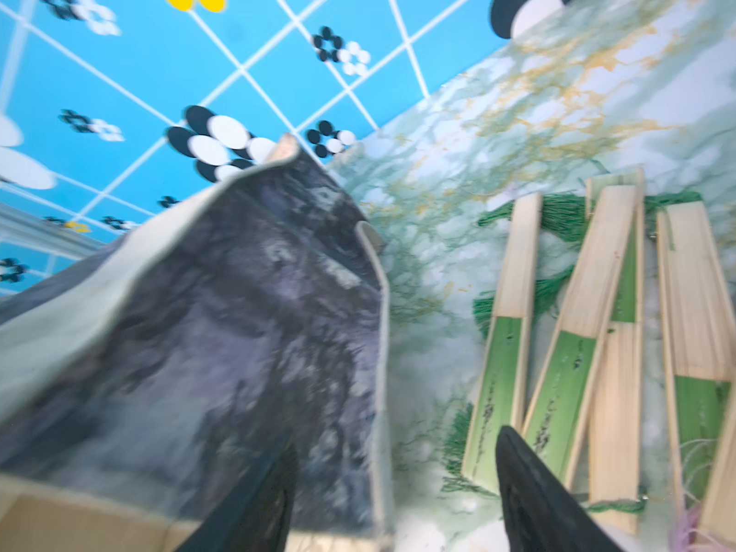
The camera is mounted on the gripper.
(1) Do you think point x=532, y=77 or point x=417, y=89 is closer to the camera?
Solution: point x=532, y=77
(2) Of the two, point x=586, y=68 and point x=655, y=518, which one is farther back?
Solution: point x=586, y=68
(3) Using depth, how far is point x=332, y=408 from point x=224, y=205 (cm)? Just the number.
Solution: 12.7
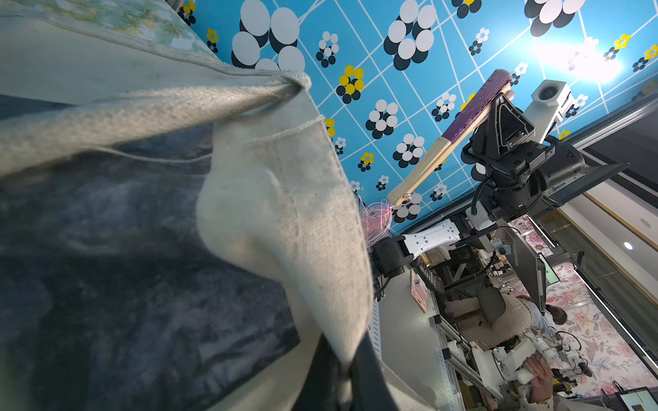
(4) Do you think point x=602, y=97 or point x=482, y=384 is closer to the camera?
Solution: point x=602, y=97
(5) Of the two, point x=414, y=271 and point x=610, y=102, which one is farther back?
Solution: point x=414, y=271
(6) Using depth, how far is point x=602, y=97 from point x=338, y=119 (cm)? Just the number.
Solution: 74.1
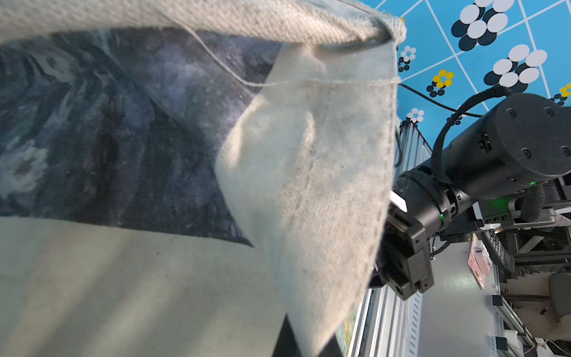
(7) Do you think point x=521, y=88 or point x=490, y=148 is closer to the camera?
Solution: point x=490, y=148
(8) Of the two, point x=493, y=3 and point x=365, y=345, which one is farther back?
Solution: point x=493, y=3
(9) Using depth, how far is point x=521, y=88 from point x=432, y=303 (cm)? Just the number.
Solution: 50.2
